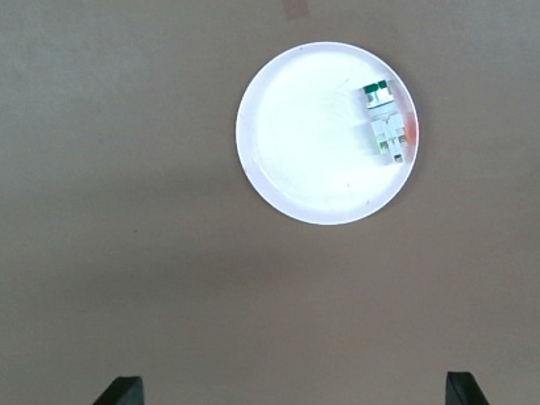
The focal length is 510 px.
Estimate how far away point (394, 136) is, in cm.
49.0
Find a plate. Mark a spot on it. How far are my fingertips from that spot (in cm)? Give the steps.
Where the fingertips would meet: at (298, 385), depth ≈ 16.4 cm
Plate: at (310, 157), depth ≈ 53.4 cm
Forward = object depth − fingertip depth = 53.4 − 16.4 = 37.0 cm
Right of the fingertips ≈ -1.1 cm
Down from the fingertips ≈ -9.9 cm
Straight-line distance = √(forward² + right² + down²) = √(37.0² + (-1.1)² + (-9.9)²) = 38.3 cm
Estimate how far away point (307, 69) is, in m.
0.513
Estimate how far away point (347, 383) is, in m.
0.592
